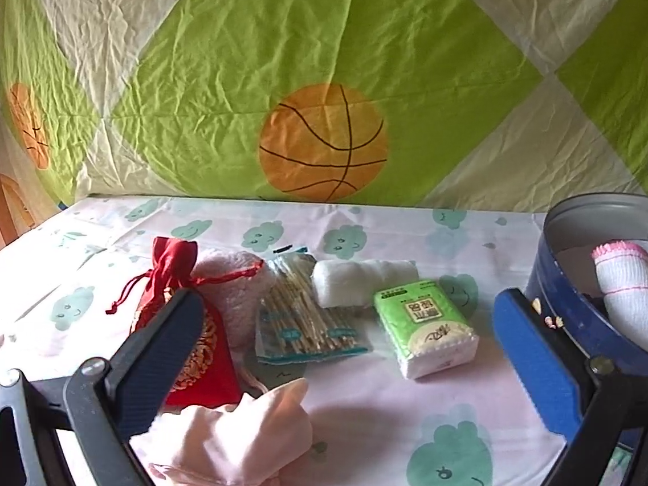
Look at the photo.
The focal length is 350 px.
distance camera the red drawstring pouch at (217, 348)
The camera is 18.3 centimeters from the red drawstring pouch at (217, 348).
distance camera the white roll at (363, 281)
The camera is 24.2 centimeters from the white roll at (363, 281).
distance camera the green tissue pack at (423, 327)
The camera is 20.1 centimeters from the green tissue pack at (423, 327).
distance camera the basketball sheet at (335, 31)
The camera is 32.1 centimeters from the basketball sheet at (335, 31).
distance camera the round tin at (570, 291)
The camera is 15.8 centimeters from the round tin at (570, 291).
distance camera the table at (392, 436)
The camera is 15.4 centimeters from the table at (392, 436).
